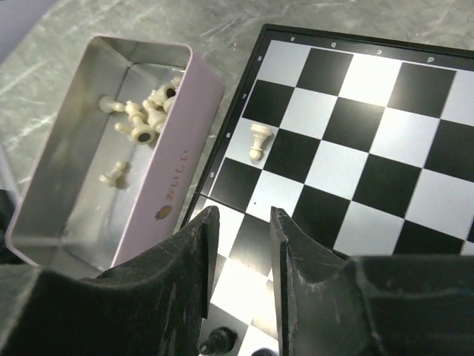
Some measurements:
Does the extended centerline of the gripper come within 5cm of the board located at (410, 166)? (Y/N)
N
Is the white pawn located at (262, 131) left or right of the gripper, and by how much? [cm]
1.0 right
Do you know how far the fingertips are from the cream-white pawn located at (109, 178)? [cm] Number only.
17.8
Advance the TCP 10cm along its approach direction: would it remain short of the board? (Y/N)
N
How far does the TCP still need to travel forward to reach the level of the white pawn located at (262, 131)? [cm] Number only.
9.0
